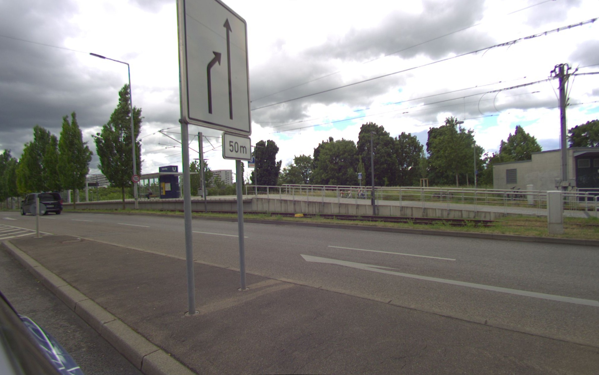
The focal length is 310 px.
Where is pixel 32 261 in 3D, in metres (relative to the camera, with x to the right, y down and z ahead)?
(-5.41, 1.49, 6.42)

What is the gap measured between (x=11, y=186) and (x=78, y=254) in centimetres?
5828

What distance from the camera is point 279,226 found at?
12.9 m

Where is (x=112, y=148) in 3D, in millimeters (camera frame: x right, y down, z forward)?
(-14560, -2910, 24804)

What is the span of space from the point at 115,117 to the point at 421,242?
85.9 ft

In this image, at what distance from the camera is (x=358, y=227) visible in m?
11.2

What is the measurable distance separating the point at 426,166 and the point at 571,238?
94.7 feet

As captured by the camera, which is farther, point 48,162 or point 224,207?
point 48,162

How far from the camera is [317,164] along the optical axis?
45.4m

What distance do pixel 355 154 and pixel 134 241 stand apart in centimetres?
3807

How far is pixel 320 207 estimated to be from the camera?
20.3m

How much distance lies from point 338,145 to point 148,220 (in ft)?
104

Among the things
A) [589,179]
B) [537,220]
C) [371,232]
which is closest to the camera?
[371,232]

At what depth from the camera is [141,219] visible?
18.1 metres

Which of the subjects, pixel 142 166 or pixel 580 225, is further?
pixel 142 166

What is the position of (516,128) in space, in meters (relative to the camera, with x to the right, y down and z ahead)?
(29.51, -7.43, 41.49)

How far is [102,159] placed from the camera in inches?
986

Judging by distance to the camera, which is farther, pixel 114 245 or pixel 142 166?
pixel 142 166

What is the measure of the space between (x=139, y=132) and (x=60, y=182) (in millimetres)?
15750

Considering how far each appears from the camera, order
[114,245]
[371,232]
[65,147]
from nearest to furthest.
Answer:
1. [114,245]
2. [371,232]
3. [65,147]

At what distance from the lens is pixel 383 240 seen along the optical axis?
28.8 ft

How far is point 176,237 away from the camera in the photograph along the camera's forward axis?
10.4 meters

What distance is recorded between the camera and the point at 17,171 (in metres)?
45.9
